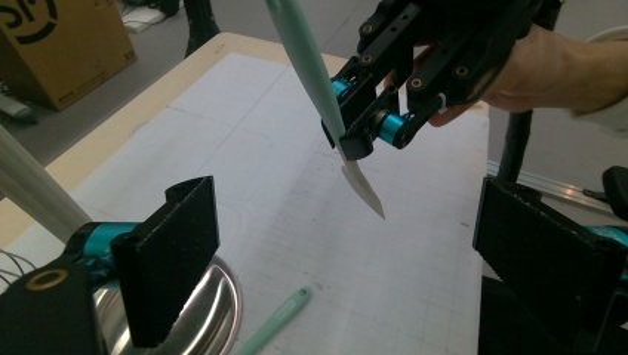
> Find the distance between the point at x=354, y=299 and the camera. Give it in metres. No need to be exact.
0.33m or so.
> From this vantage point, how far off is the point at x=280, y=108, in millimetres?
About 532mm.
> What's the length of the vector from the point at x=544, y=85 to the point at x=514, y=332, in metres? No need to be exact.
Straight line: 0.36m.
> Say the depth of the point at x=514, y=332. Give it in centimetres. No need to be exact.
I'd estimate 42cm.
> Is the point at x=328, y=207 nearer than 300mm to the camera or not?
no
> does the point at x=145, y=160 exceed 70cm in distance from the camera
no
